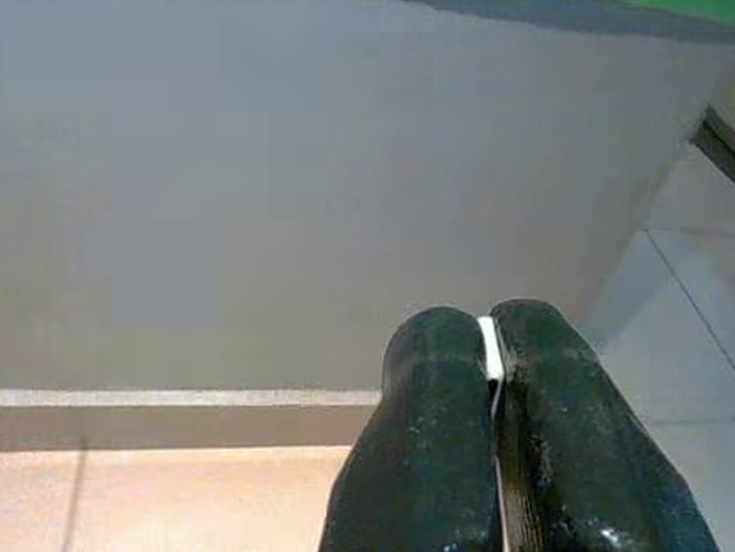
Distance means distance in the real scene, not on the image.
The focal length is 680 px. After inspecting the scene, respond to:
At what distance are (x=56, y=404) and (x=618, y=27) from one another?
739 mm

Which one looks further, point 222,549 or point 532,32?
point 222,549

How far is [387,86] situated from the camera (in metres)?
0.573

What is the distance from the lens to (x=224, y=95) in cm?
56.7

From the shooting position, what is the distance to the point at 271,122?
1.929ft

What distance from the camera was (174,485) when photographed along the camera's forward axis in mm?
841

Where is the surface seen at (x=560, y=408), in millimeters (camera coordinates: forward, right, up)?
(69, 20, -14)

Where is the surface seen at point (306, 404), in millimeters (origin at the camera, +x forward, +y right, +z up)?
(874, -76, -165)

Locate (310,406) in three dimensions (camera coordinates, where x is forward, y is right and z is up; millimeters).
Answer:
(875, -72, -168)

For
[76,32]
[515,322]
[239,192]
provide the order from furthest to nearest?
[239,192]
[76,32]
[515,322]

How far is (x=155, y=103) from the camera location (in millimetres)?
568

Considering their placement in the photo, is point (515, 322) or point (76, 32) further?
point (76, 32)

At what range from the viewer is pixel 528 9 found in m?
0.532

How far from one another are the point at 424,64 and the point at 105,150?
27.7cm

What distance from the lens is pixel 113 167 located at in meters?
0.608

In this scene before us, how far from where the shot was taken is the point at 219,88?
562mm

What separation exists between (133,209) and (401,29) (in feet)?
0.956

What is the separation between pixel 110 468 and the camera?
845mm

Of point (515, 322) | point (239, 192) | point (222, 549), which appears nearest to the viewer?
point (515, 322)

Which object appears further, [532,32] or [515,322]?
[532,32]

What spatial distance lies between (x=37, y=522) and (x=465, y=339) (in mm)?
850

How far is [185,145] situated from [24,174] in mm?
138

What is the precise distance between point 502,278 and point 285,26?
366 millimetres
